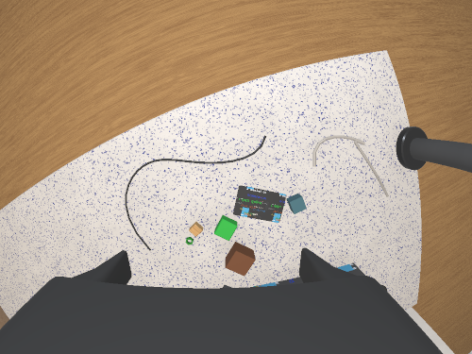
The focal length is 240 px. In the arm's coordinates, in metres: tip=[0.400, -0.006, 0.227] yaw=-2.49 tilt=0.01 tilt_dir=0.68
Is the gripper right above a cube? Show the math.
Cube: pixel (296, 203)
Where the gripper would land: (222, 177)
Offset right in the image ≈ 0.125 m
Offset up in the image ≈ -0.041 m
Image right, in the arm's axes = (cos(yaw), sin(yaw)) = (cos(-2.49), sin(-2.49)) = (-0.795, -0.606)
Image up, in the arm's axes = (-sin(yaw), cos(yaw)) = (0.606, -0.795)
Move = offset right * image right + offset up * image up = 0.125 * (-0.795, -0.606) + (-0.041) * (0.606, -0.795) = (-0.124, -0.043) m
Goal = tip + move = (0.400, -0.006) + (-0.124, -0.043) = (0.276, -0.049) m
Distance to move = sqrt((-0.124)^2 + (-0.043)^2) = 0.131 m
Lined up (within 0.02 m)? 0.131 >= 0.02, so no
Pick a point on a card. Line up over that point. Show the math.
Card: pixel (259, 204)
Where the gripper would land: (222, 177)
Offset right in the image ≈ 0.063 m
Offset up in the image ≈ -0.048 m
Image right, in the arm's axes = (cos(yaw), sin(yaw)) = (cos(-2.49), sin(-2.49)) = (-0.795, -0.606)
Image up, in the arm's axes = (-sin(yaw), cos(yaw)) = (0.606, -0.795)
Move = offset right * image right + offset up * image up = 0.063 * (-0.795, -0.606) + (-0.048) * (0.606, -0.795) = (-0.079, 0.000) m
Goal = tip + move = (0.400, -0.006) + (-0.079, 0.000) = (0.321, -0.006) m
Distance to move = sqrt((-0.079)^2 + 0.000^2) = 0.079 m
Lined up before the move (within 0.02 m)? 0.079 >= 0.02, so no
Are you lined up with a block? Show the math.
Block: pixel (226, 227)
Where the gripper would land: (222, 177)
Offset right in the image ≈ 0.005 m
Offset up in the image ≈ -0.081 m
Image right, in the arm's axes = (cos(yaw), sin(yaw)) = (cos(-2.49), sin(-2.49)) = (-0.795, -0.606)
Image up, in the arm's axes = (-sin(yaw), cos(yaw)) = (0.606, -0.795)
Move = offset right * image right + offset up * image up = 0.005 * (-0.795, -0.606) + (-0.081) * (0.606, -0.795) = (-0.053, 0.061) m
Goal = tip + move = (0.400, -0.006) + (-0.053, 0.061) = (0.347, 0.055) m
Distance to move = sqrt((-0.053)^2 + 0.061^2) = 0.081 m
Lined up (within 0.02 m)? 0.081 >= 0.02, so no
